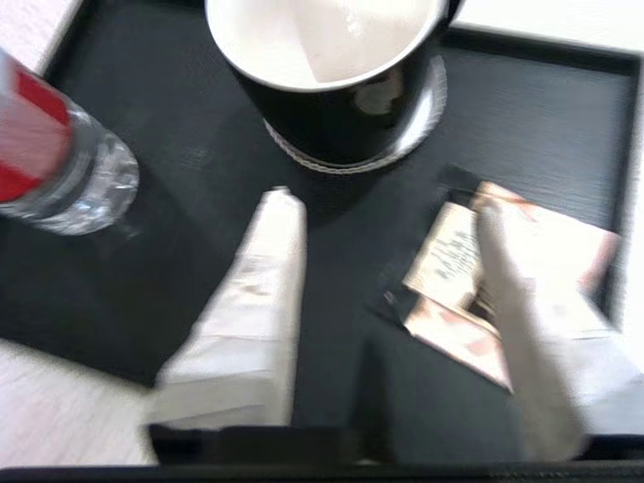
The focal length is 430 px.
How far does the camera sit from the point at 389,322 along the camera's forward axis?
0.201m

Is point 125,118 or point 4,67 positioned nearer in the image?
point 4,67

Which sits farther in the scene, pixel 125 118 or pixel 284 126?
pixel 125 118

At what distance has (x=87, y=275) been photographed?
0.232 metres

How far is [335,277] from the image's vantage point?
0.211 m

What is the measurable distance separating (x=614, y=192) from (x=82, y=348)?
270 millimetres

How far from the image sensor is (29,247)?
0.242m

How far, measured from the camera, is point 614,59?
0.219m

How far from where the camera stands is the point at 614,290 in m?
0.187

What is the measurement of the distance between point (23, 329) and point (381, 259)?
7.22 inches

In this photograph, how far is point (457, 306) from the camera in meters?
0.195

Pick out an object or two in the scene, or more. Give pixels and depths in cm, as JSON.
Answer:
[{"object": "tea sachet", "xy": [458, 268], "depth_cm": 20.0}, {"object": "pale coaster", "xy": [422, 127], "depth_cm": 21.7}]

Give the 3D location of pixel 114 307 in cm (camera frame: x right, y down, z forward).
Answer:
(-10.4, 3.3, 22.5)

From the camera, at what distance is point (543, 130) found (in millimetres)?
214

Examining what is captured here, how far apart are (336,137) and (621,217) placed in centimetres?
14.0

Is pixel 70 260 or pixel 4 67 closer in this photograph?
pixel 4 67

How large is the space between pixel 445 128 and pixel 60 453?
0.245 meters

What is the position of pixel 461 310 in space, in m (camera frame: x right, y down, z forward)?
(0.064, 0.031, 0.194)
